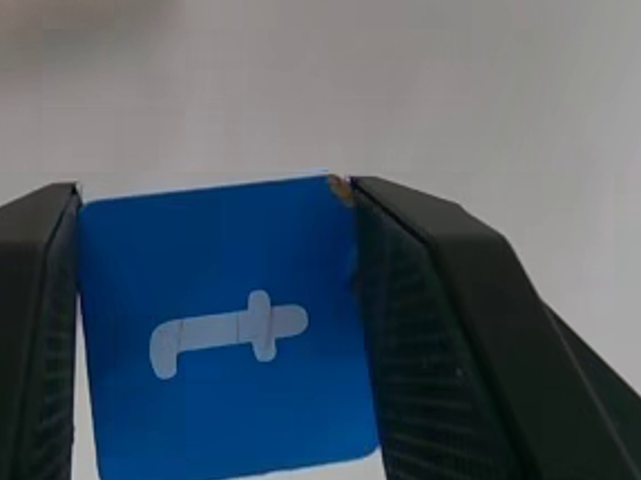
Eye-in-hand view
Do you think the spot at (x=21, y=418) or the spot at (x=432, y=119) is closer to the camera?
=> The spot at (x=21, y=418) and the spot at (x=432, y=119) differ in depth, and the closer of them is the spot at (x=21, y=418).
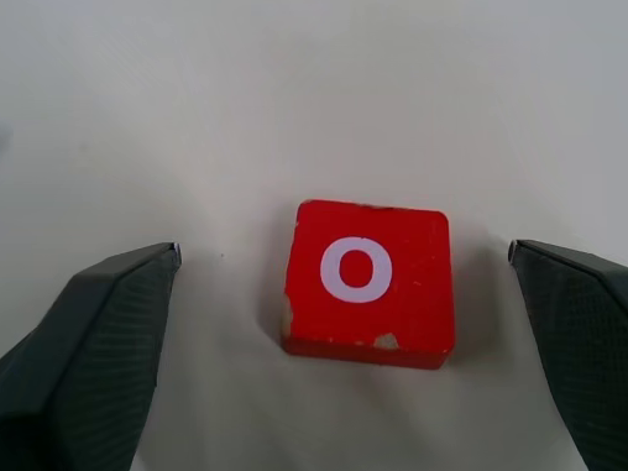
Do you think the spot at (x=325, y=334) or the spot at (x=234, y=172) is closer to the camera?
=> The spot at (x=325, y=334) and the spot at (x=234, y=172) differ in depth, and the closer of them is the spot at (x=325, y=334).
